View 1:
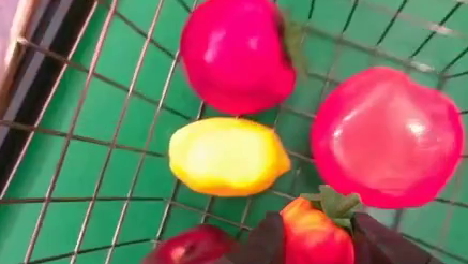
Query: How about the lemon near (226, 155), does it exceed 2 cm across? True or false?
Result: True.
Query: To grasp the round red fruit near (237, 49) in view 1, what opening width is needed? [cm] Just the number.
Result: 6.6
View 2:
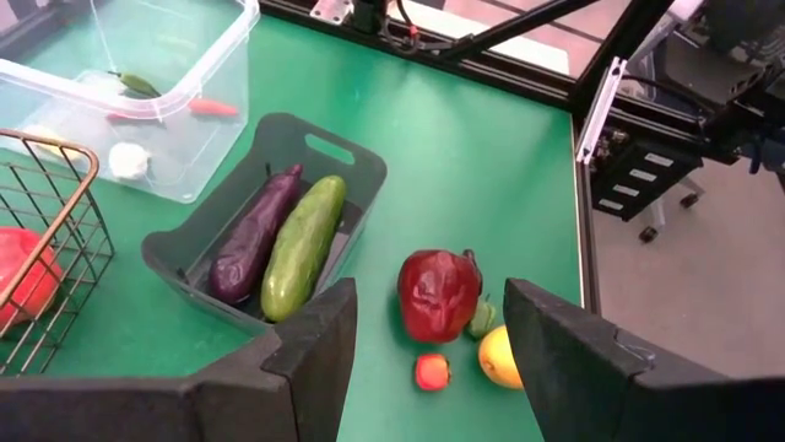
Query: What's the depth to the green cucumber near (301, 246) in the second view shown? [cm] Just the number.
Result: 36.2
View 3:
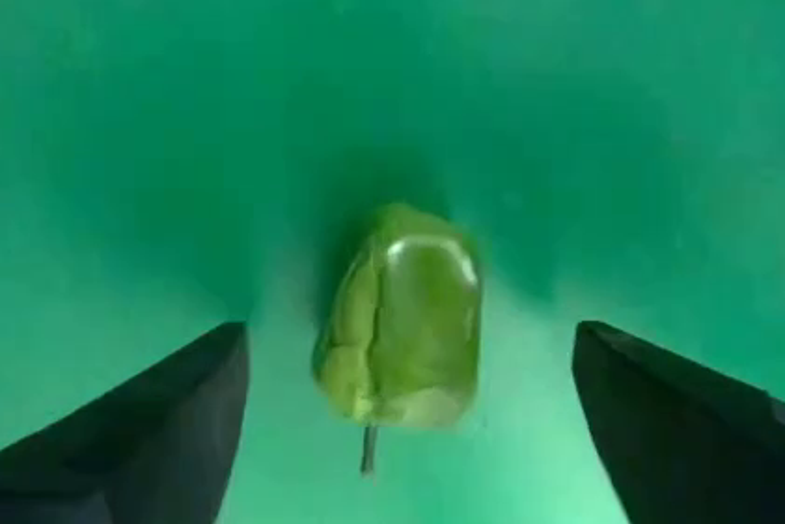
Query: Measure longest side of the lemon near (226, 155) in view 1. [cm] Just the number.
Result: 6.8
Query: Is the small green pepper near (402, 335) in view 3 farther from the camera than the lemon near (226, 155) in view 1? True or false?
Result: False.
